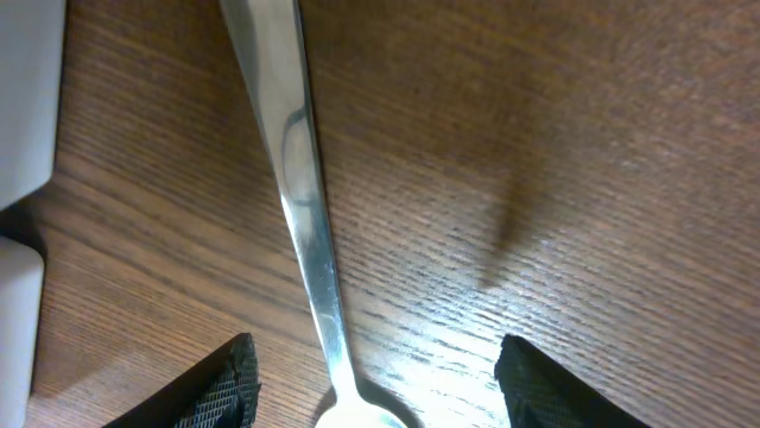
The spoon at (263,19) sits 9 centimetres from the gripper's fingertips.
